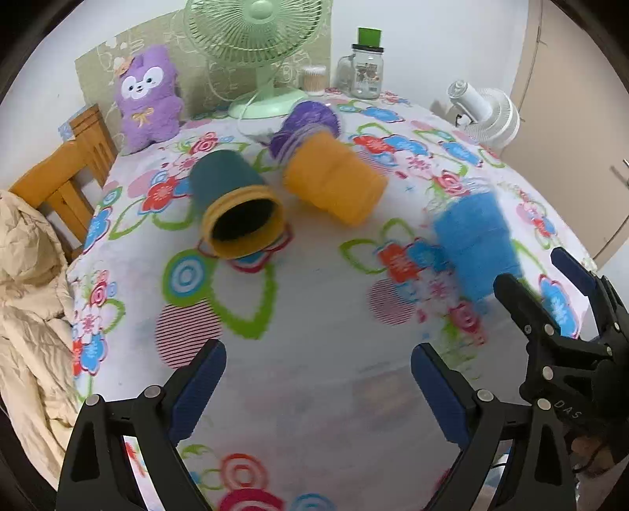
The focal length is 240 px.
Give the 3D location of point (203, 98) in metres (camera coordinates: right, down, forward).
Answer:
(-0.259, -0.403, 0.400)

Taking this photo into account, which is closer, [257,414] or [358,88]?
[257,414]

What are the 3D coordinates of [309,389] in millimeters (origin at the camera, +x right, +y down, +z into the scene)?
(-4, 74, 141)

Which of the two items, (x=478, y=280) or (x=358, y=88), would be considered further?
(x=358, y=88)

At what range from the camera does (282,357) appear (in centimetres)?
15.3

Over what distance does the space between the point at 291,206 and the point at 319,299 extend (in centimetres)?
10.4

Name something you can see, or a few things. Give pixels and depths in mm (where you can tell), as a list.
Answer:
- cotton-swab box (313, 81): 422 mm
- purple cup (305, 122)
- beige jacket (28, 315)
- purple plush toy (148, 98): 271 mm
- green lid (369, 37)
- green desk fan (260, 51)

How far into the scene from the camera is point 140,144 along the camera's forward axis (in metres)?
0.332

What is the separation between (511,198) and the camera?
263 millimetres

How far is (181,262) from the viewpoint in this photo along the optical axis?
19.4cm

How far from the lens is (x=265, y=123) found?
0.356 meters

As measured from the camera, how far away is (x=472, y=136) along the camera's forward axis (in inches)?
23.84

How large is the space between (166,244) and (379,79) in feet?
1.774

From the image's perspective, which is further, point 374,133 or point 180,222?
point 374,133

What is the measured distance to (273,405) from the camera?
13.5 cm

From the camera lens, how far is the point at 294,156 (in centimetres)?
17.8

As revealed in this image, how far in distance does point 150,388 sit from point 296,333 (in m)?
0.107

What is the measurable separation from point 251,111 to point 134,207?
10.88 inches
